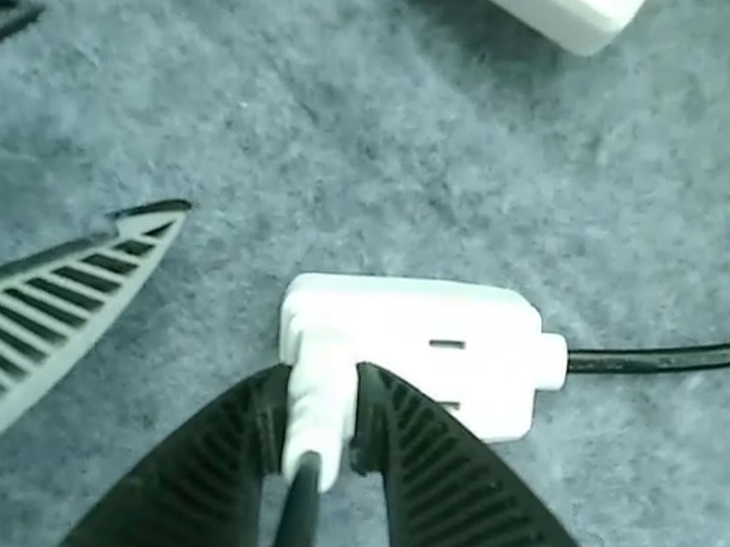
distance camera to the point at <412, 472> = 3.8 inches
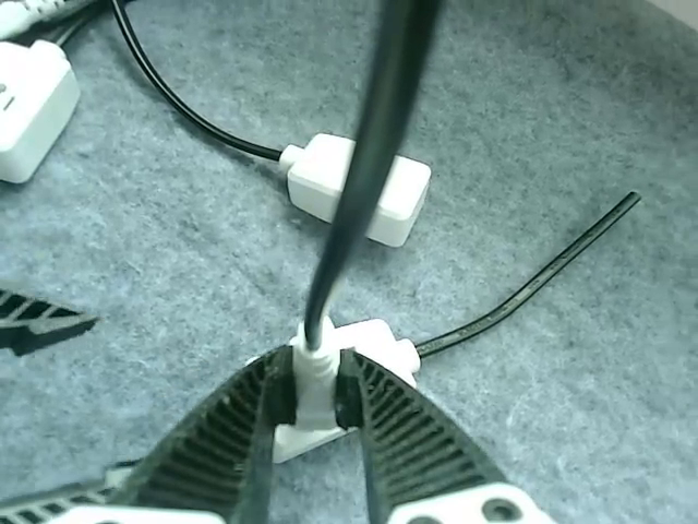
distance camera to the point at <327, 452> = 6.3 inches
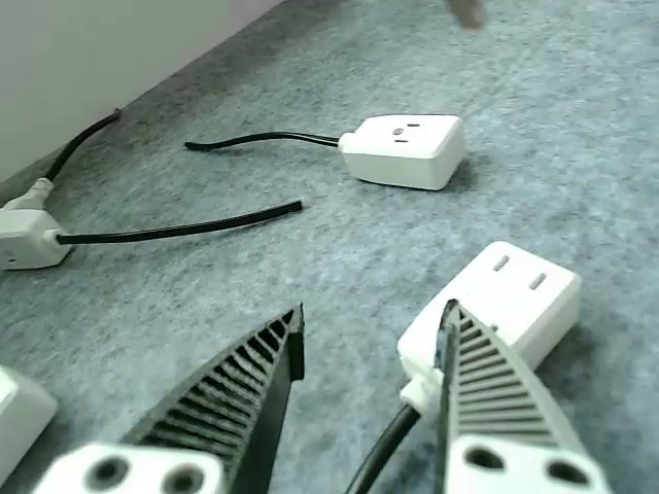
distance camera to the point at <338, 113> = 10.9 inches
